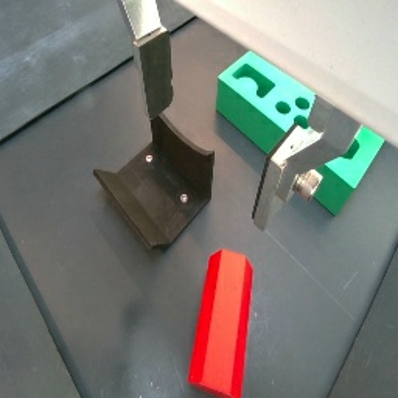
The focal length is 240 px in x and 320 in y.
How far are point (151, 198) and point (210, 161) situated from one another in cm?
9.7

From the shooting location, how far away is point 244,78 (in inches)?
15.07

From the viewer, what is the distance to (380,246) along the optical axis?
314 mm

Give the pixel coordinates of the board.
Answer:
[286, 126]

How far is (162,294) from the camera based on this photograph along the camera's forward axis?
28.6 centimetres

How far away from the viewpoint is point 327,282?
0.29 meters

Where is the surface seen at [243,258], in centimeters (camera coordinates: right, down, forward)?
(5.2, 4.8, 25.8)

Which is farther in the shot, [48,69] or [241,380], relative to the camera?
[48,69]

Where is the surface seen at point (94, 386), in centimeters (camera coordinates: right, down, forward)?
(-10.3, 14.4, 24.5)

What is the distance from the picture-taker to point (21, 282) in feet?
0.91

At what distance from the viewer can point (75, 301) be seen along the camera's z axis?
0.28 m

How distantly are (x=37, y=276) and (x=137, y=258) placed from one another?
0.12m

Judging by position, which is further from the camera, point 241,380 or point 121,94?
point 121,94

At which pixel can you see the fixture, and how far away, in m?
(162, 191), 0.341 m

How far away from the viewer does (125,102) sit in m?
0.43

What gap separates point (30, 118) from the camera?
39.8cm

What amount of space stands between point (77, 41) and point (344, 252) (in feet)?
1.64

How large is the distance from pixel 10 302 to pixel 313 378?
325 mm

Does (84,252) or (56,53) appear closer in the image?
(84,252)
